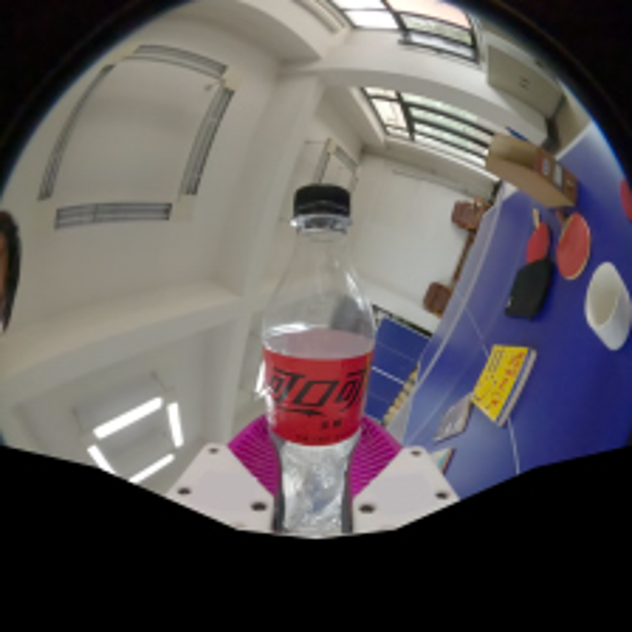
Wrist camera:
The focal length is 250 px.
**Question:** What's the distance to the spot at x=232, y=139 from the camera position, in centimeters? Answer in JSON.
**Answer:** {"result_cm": 240.4}

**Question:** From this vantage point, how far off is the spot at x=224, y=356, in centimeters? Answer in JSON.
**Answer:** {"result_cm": 369.6}

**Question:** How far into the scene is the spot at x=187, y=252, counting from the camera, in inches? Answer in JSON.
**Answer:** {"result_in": 110.7}

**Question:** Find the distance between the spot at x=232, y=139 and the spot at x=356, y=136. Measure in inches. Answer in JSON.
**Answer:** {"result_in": 148.6}

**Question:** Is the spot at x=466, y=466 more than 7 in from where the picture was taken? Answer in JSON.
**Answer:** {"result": true}

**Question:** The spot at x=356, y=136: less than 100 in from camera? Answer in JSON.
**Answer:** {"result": false}

